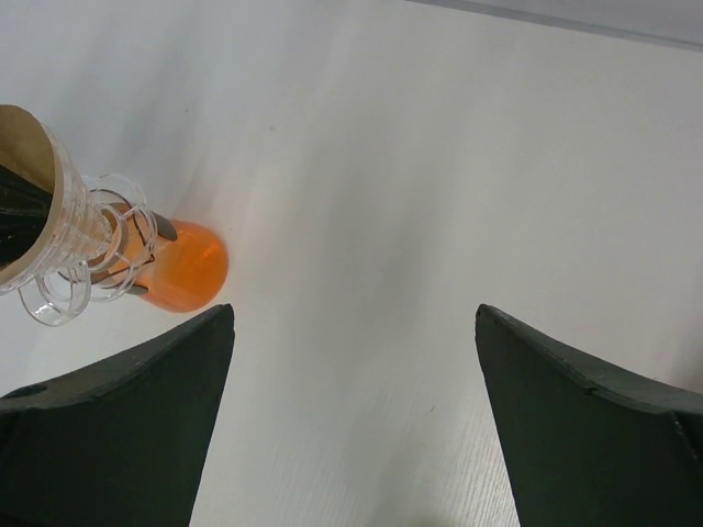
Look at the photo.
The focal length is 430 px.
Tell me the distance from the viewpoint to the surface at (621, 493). 6.9 cm
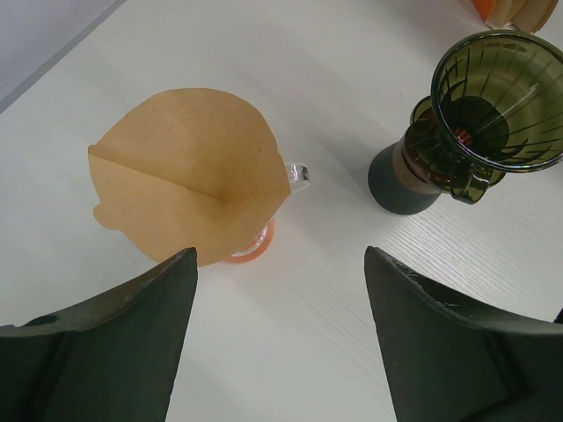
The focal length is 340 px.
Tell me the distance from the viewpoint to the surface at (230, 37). 47.3 cm
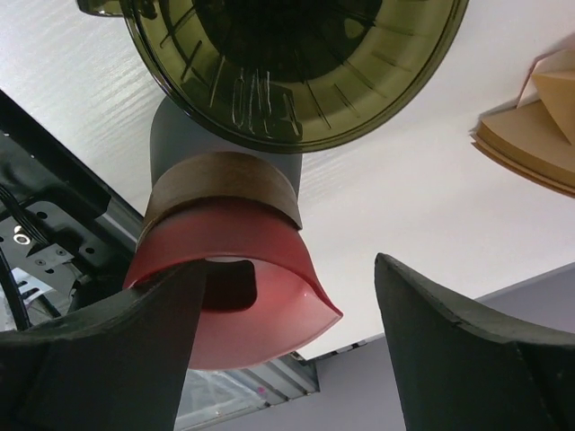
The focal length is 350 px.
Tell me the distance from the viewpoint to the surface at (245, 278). 17.1 cm
